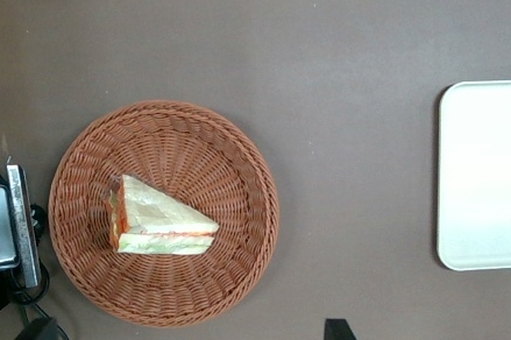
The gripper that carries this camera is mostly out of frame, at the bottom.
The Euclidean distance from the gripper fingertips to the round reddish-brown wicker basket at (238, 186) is 44.9 centimetres.
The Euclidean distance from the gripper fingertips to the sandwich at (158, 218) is 37.4 centimetres.
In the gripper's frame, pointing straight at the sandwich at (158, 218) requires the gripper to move down.
